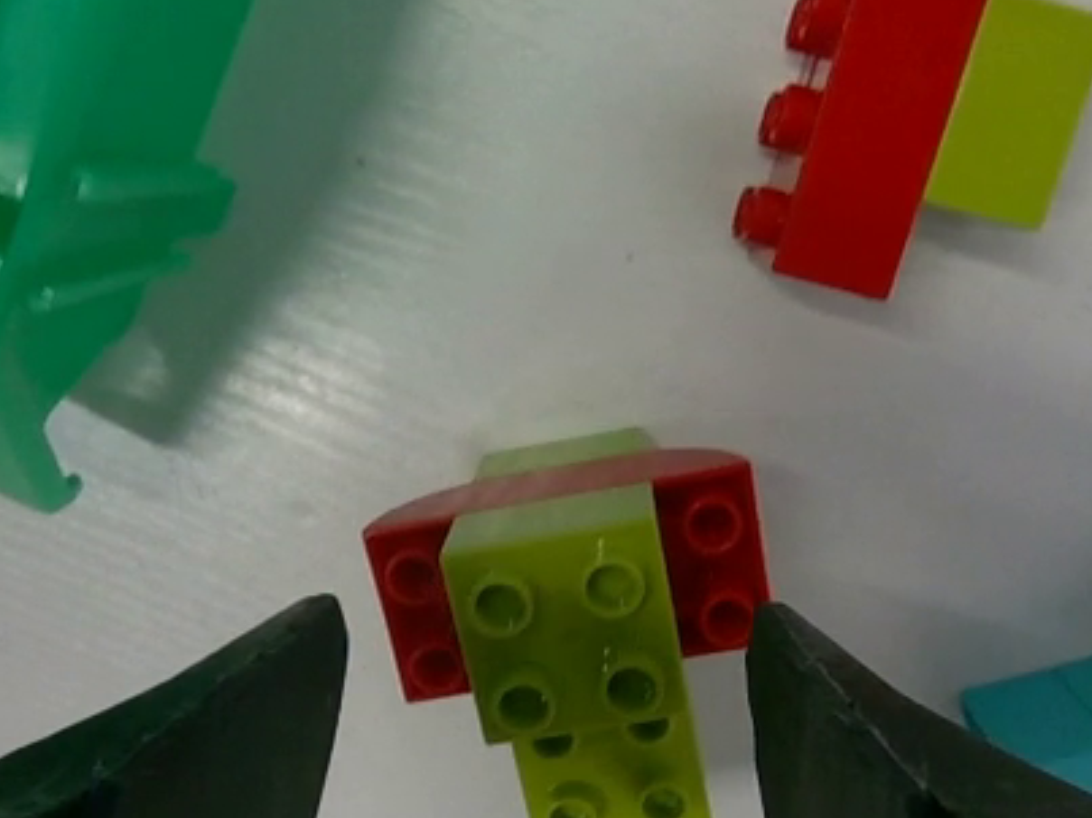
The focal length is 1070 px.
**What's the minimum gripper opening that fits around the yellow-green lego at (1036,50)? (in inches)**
0.7in

